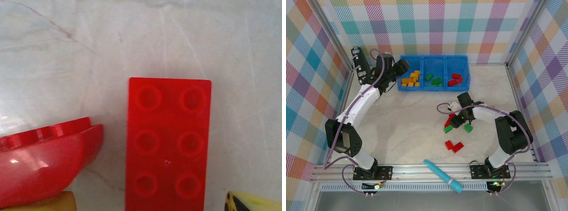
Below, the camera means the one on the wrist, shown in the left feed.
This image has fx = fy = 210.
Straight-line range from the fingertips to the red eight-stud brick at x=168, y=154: 0.03 m.
